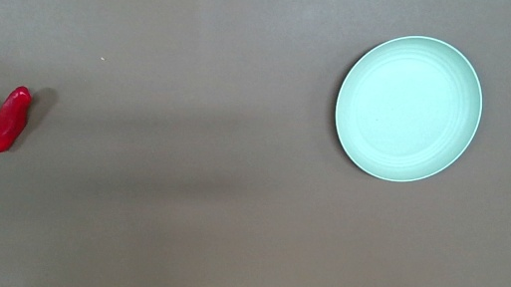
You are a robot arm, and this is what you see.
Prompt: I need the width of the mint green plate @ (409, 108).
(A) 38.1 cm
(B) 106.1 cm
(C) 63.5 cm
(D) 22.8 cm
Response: (D)

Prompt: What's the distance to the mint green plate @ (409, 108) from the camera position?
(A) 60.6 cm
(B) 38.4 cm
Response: (A)

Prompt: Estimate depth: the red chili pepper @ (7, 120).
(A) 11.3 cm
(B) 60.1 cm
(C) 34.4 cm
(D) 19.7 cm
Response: (B)

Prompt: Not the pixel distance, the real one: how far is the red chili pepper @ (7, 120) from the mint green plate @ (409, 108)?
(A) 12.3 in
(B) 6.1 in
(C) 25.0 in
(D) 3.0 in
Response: (C)

